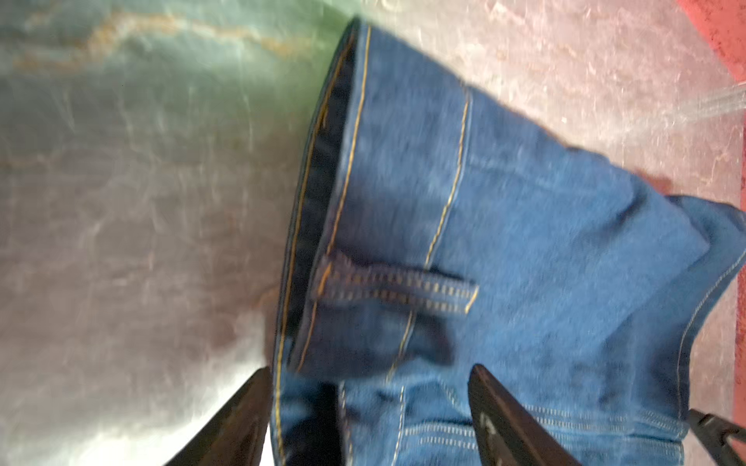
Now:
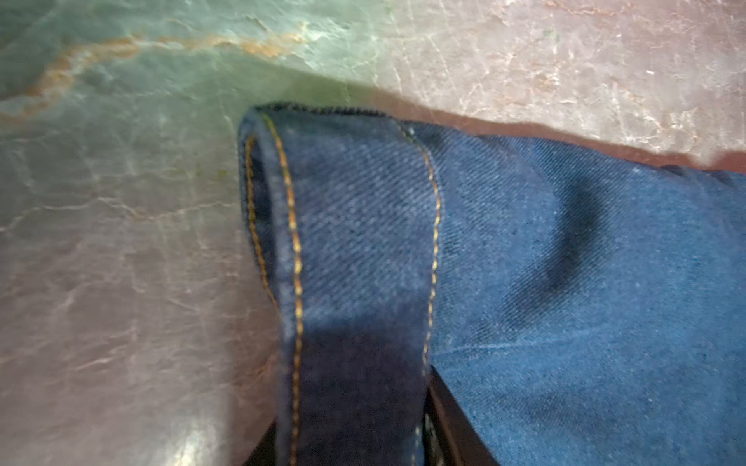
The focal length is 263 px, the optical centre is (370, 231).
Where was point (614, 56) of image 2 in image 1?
[540, 104]
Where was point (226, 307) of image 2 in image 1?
[230, 252]
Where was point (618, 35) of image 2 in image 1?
[544, 88]
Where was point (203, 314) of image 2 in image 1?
[210, 255]
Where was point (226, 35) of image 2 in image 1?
[250, 31]
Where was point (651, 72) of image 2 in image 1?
[564, 120]
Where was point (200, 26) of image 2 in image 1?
[230, 19]
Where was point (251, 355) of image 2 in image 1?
[247, 293]
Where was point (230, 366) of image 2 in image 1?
[229, 300]
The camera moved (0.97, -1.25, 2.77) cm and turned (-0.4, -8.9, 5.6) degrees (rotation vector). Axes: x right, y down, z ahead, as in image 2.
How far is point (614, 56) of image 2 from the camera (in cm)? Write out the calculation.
Same point in image 1: (540, 104)
Lens distortion: small, but non-square pixels can throw off triangulation
Estimated depth: about 15.4 cm
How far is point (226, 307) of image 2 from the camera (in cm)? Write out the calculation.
Same point in image 1: (230, 252)
Lens distortion: small
Corrected for the turn = (230, 252) rotated by (0.4, 8.9, -5.6) degrees = (281, 260)
Shift in x = 281 - 226 = 55 px
Pixels from centre = 281 - 370 = -89 px
Depth = (focal length * move right - pixels from centre * move ahead) / shift = (263 * 0.97 - (-89) * 2.77) / 55 = (255.11 - (-246.53)) / 55 = 501.64 / 55 = 9.1 cm
